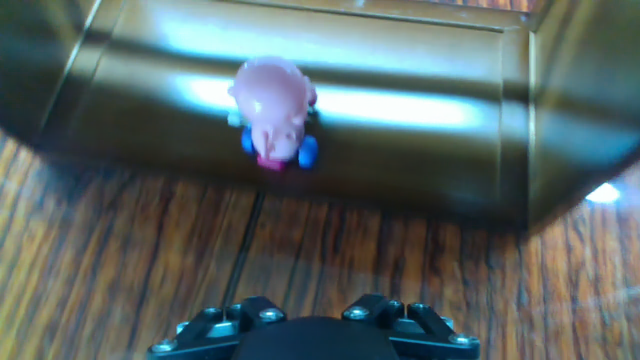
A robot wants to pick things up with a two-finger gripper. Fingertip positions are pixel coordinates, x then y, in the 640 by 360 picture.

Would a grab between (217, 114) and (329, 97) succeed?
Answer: Yes

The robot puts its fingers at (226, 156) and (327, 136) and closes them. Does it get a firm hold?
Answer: No

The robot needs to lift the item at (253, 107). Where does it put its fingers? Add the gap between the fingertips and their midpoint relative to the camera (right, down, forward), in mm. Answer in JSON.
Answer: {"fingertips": [[229, 72], [320, 138]], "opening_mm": 86, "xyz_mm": [-35, -51, 318]}

